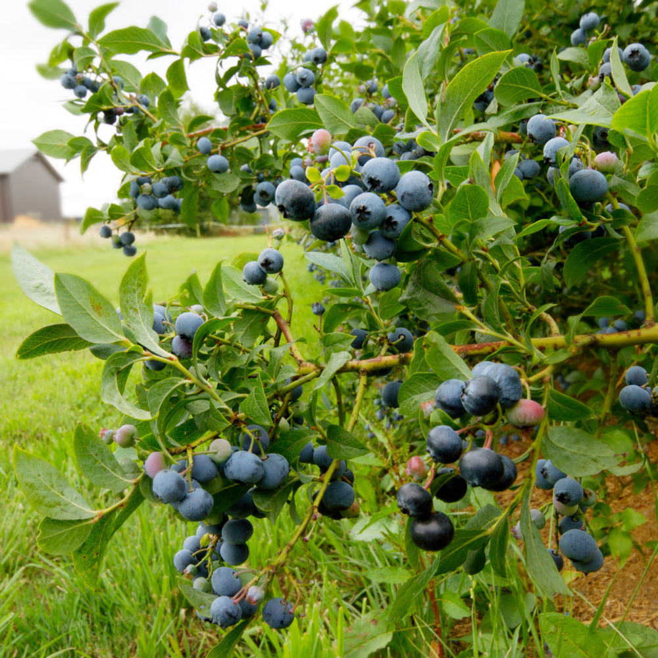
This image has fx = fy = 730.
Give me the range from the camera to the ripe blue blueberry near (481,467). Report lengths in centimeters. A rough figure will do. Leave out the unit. 24
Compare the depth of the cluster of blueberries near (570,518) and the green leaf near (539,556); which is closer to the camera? green leaf
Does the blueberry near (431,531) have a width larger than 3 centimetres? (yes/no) No.
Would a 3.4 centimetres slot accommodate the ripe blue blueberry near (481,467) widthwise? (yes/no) Yes.
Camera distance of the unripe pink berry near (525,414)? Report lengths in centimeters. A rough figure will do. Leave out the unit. 26
